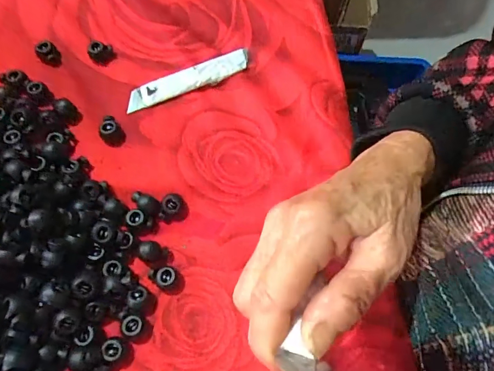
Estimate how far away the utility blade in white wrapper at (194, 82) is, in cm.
30.6
